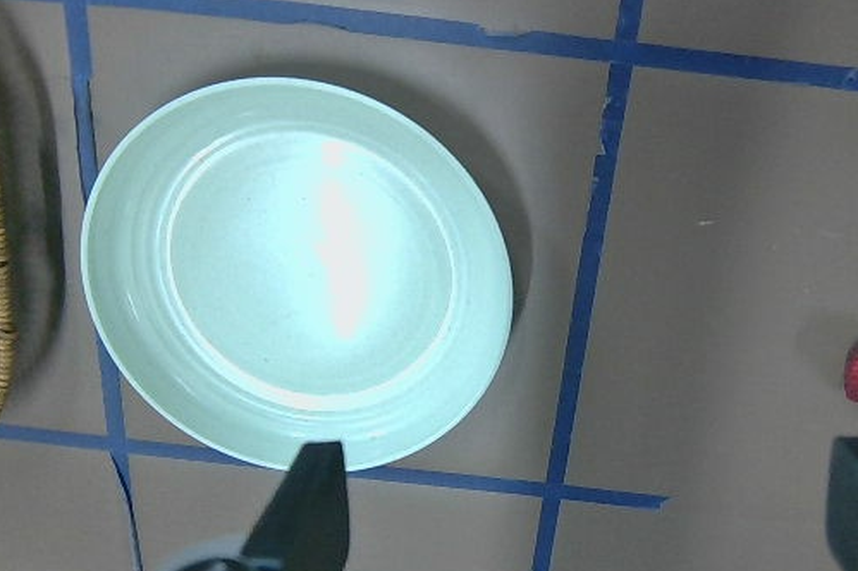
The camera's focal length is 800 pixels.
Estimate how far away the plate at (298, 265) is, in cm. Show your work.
Actual size ~ 19.4 cm
Edges: (83, 273), (509, 273)
Size in the image = 509 - 83 = 426 px
Distance from the camera = focal length * actual size / size in the image = 800 * 19.4 / 426 = 36.4 cm
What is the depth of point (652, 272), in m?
0.387
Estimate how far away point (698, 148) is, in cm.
36.3
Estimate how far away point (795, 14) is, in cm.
34.0
